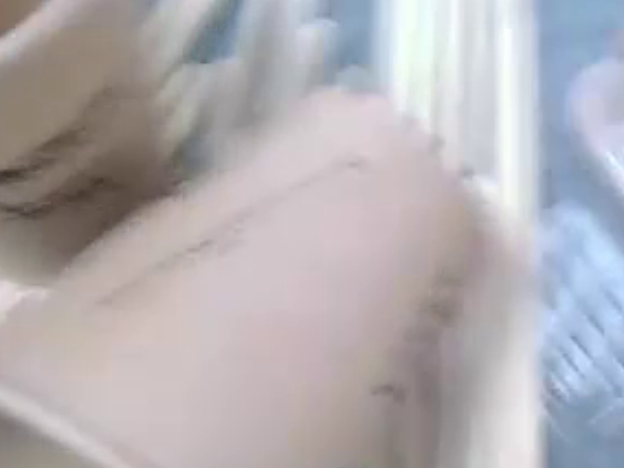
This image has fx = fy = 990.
In terms of distance to the camera, between the surface at [458, 51] and the surface at [102, 45] the larger belongs to the surface at [458, 51].
The surface at [453, 40] has a depth from the camera of 27 cm.
Checking the surface at [40, 229] against the surface at [190, 330], the farther from the camera turns out to be the surface at [40, 229].
The range from the camera to the surface at [385, 231] is 17 cm.
The z-distance from the camera to the surface at [554, 42] is 27 cm.
A string stretched from the surface at [458, 51] to the surface at [385, 231] would measure 11 cm.
